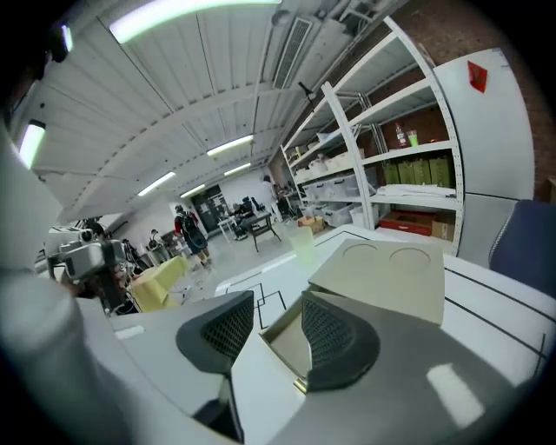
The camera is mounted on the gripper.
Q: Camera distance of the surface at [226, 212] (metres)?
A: 5.07m
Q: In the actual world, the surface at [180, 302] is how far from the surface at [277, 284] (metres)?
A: 2.43m
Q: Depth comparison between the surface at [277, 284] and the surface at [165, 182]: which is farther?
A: The surface at [165, 182]
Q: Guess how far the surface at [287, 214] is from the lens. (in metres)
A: 4.70m
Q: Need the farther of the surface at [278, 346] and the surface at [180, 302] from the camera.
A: The surface at [180, 302]
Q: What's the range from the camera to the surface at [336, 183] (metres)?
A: 1.66m
